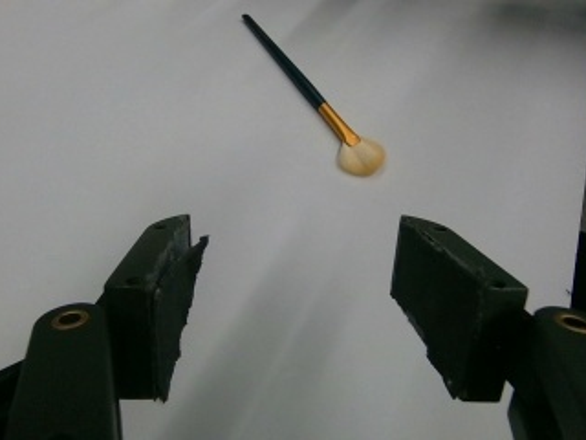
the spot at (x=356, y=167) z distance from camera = 0.229 m
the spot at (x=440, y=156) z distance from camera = 0.246 m
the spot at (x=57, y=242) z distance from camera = 0.182 m
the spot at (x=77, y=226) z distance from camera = 0.188 m
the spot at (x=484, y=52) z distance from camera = 0.312 m
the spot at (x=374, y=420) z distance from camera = 0.162 m
